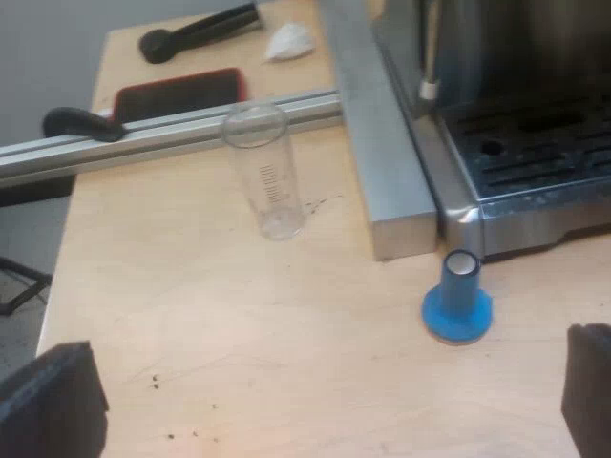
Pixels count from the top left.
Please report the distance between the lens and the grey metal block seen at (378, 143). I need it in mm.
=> 498 mm
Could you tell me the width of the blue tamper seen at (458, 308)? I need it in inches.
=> 1.9 in
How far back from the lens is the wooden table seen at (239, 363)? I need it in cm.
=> 43.6 cm
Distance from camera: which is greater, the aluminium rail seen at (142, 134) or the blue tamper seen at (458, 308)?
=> The aluminium rail
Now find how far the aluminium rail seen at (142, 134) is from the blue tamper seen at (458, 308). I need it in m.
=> 0.370 m
